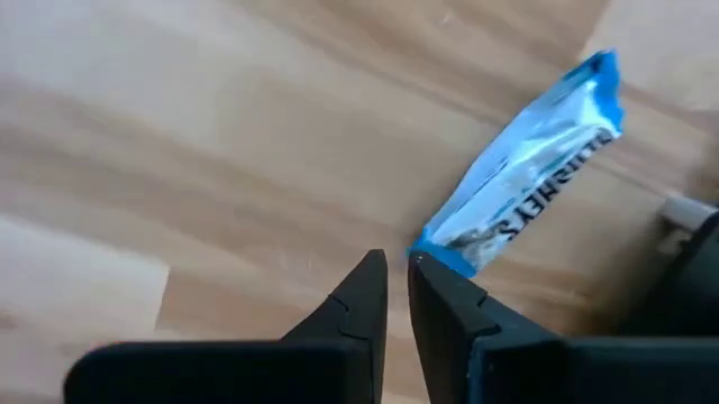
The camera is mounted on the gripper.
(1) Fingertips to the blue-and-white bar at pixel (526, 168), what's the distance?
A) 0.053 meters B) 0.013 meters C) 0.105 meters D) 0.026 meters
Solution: A) 0.053 meters
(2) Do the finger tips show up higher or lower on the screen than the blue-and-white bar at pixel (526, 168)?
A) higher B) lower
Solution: B) lower
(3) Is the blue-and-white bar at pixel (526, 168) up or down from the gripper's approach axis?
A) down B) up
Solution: B) up
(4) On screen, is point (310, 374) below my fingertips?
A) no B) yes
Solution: B) yes
